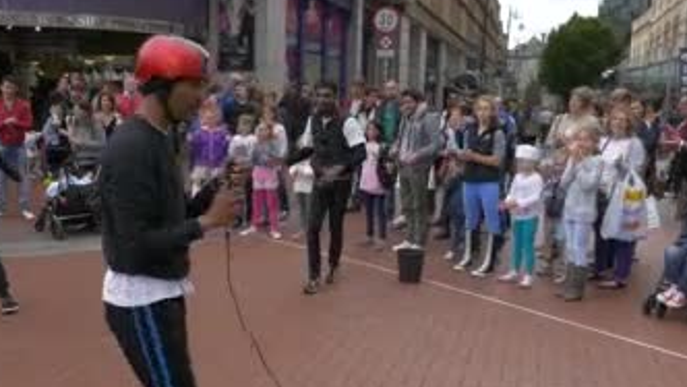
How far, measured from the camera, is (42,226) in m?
10.4

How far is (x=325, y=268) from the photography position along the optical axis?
879cm

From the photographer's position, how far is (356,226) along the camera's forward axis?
11.7 meters

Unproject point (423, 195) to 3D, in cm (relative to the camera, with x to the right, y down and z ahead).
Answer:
(92, 3, 960)

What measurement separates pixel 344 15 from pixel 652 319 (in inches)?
979

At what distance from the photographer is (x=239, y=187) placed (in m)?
3.47

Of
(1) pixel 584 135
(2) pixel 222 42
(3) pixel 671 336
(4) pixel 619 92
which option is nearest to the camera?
(3) pixel 671 336

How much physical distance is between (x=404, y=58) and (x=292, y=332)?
124 ft

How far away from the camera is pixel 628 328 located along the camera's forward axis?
7.08 m

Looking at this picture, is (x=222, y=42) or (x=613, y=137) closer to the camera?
(x=613, y=137)

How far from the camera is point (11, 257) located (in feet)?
29.2

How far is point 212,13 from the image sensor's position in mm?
21223

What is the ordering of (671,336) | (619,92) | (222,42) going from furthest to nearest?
(222,42), (619,92), (671,336)

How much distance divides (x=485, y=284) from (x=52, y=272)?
15.0ft

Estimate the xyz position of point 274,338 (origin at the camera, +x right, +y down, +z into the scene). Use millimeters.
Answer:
(-548, 1142, 6272)

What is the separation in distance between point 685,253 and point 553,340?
171 cm

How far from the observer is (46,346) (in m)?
5.79

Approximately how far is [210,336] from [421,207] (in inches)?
161

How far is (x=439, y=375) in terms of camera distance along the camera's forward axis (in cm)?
558

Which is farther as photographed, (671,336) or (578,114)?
(578,114)

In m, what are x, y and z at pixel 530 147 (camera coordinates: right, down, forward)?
(1.98, -0.48, 8.81)

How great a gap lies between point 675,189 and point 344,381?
772cm

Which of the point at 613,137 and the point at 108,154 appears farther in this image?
the point at 613,137
